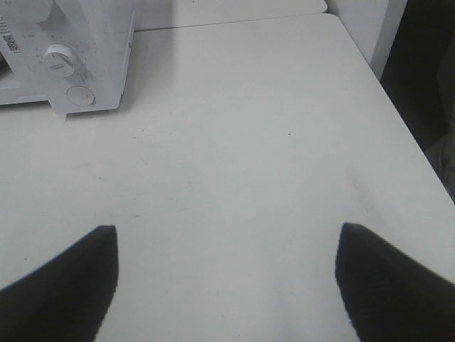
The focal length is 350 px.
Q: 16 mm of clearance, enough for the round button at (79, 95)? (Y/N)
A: N.
